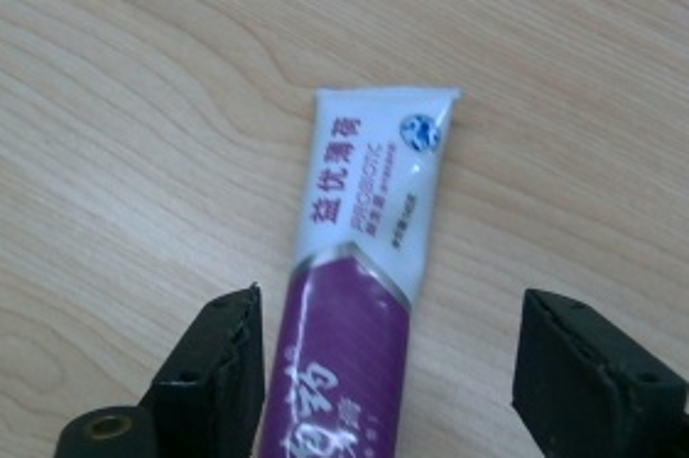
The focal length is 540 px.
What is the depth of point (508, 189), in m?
0.170
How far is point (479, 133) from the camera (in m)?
0.176
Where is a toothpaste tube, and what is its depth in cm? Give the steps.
Location: (378, 133)
Endpoints: (284, 327), (405, 347)
Apparent size = sqrt((405 - 284)^2 + (347 - 327)^2) = 123 px
Physical size ≈ 3.2 cm
Depth = focal length * physical size / apparent size = 540 * 3.2 / 123 = 14.0 cm
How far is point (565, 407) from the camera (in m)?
0.083
